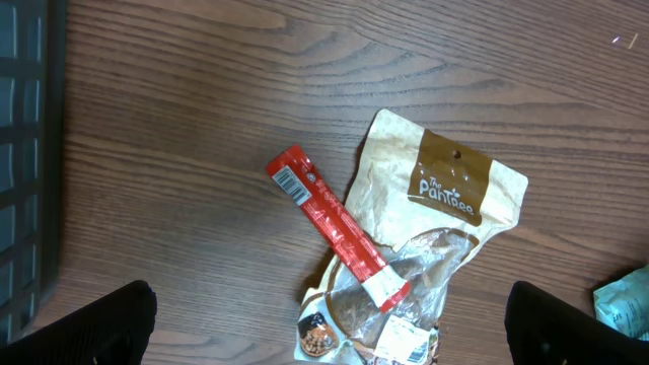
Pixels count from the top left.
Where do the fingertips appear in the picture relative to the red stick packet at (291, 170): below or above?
below
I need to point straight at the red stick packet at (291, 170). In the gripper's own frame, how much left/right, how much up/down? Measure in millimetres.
left: 28, down: 38
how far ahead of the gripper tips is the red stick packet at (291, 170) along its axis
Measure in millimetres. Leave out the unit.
177
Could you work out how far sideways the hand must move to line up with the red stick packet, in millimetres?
left: 28
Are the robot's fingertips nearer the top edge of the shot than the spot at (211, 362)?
yes
